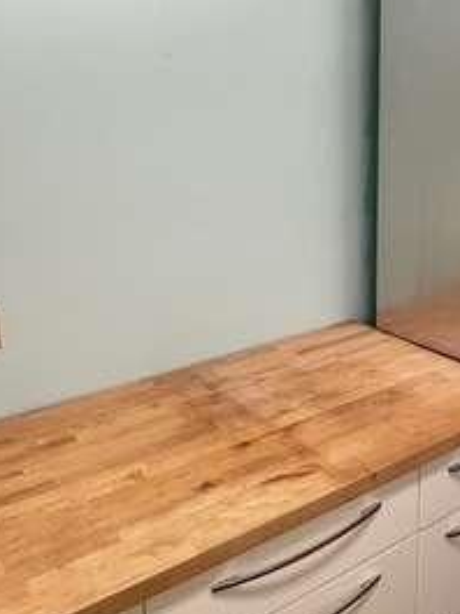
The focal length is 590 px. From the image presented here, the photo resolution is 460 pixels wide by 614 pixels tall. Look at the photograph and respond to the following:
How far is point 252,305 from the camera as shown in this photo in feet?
5.35

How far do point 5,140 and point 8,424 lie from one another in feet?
1.96

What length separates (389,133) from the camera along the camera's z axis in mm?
1575

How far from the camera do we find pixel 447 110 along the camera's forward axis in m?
1.39

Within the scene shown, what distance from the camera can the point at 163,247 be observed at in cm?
144

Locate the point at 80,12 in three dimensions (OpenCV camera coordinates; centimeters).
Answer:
(-32, -64, 120)

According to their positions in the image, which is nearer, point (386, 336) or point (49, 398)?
point (49, 398)

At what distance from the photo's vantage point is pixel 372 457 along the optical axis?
113 centimetres

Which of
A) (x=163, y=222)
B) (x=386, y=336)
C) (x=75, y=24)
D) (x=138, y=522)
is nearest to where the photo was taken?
(x=138, y=522)

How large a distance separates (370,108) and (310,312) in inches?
25.0

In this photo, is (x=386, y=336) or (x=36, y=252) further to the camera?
(x=386, y=336)

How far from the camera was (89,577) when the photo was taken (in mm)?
877

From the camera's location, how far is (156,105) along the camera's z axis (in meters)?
1.34

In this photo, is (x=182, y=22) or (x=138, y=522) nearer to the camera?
(x=138, y=522)

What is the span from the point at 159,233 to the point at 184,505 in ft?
2.13

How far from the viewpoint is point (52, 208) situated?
1.28 meters

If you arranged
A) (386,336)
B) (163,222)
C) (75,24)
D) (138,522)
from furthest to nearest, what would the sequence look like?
1. (386,336)
2. (163,222)
3. (75,24)
4. (138,522)

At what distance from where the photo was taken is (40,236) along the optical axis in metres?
1.28

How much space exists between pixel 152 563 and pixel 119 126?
0.88 m

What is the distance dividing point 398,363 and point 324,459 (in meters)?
0.49

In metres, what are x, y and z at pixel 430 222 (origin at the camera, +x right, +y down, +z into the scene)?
(0.53, -0.24, 1.52)

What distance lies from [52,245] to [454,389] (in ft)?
3.16

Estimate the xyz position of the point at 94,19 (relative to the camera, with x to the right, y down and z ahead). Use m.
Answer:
(-0.30, -0.64, 1.22)
